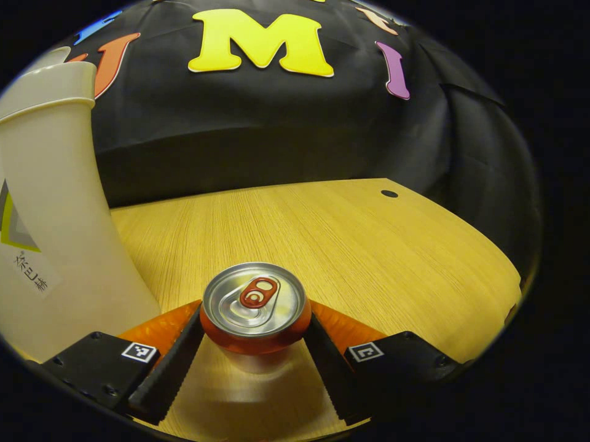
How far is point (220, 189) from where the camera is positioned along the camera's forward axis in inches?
16.75

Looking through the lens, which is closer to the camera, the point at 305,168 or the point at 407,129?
the point at 305,168

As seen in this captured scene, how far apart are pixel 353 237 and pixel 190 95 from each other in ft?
1.422

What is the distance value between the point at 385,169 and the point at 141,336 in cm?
70.3

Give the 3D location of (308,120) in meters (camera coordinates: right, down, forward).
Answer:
(0.043, -0.265, 0.406)

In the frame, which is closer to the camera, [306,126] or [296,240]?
[296,240]

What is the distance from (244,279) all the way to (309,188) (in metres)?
0.400

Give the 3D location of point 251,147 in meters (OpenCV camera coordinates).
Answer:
(-0.088, -0.182, 0.391)

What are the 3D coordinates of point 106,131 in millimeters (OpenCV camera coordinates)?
(-376, -225, 219)

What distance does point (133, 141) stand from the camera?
26.6 cm

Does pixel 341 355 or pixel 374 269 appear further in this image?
pixel 374 269

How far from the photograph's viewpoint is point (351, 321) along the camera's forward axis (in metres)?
0.107

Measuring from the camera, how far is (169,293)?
188 mm

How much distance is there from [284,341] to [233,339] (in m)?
0.028

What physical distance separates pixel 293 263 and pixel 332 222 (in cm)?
13.4

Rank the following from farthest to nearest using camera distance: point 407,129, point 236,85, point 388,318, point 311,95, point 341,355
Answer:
point 407,129 > point 311,95 > point 236,85 > point 388,318 > point 341,355

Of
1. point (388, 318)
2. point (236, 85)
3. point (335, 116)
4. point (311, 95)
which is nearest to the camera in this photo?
point (388, 318)

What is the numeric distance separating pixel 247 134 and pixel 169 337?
412 mm

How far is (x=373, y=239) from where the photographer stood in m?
0.316

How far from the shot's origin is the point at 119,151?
26.0cm

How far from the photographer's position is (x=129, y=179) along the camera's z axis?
1.016 feet

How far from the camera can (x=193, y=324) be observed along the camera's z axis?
9.3 centimetres

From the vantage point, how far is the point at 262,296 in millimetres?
98
